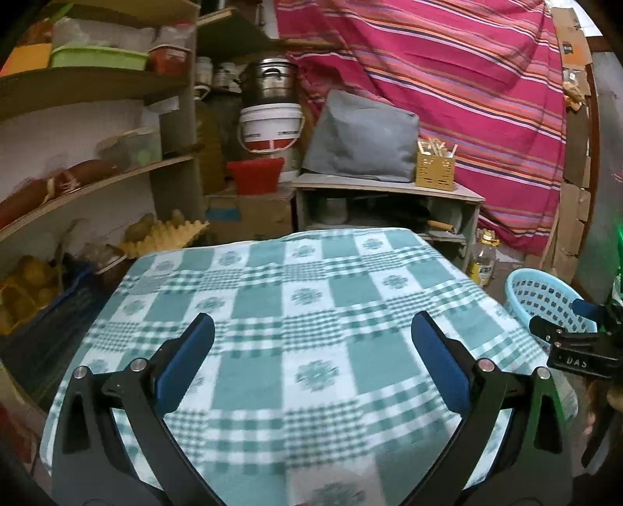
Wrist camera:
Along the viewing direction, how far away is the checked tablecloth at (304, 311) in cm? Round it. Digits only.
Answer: 34
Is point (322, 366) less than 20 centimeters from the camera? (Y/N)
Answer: N.
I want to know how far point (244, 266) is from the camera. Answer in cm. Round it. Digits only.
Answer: 47
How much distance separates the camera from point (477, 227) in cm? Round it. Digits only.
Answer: 118
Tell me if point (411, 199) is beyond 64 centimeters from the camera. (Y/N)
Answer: Y.
